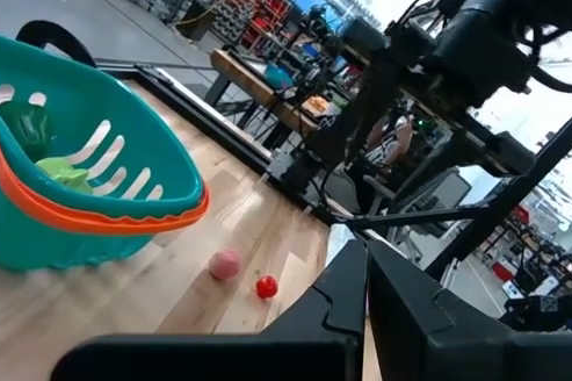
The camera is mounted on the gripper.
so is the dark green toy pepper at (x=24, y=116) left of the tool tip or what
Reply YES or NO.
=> YES.
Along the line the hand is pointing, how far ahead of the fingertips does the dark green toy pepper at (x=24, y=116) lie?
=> 25.9 centimeters.
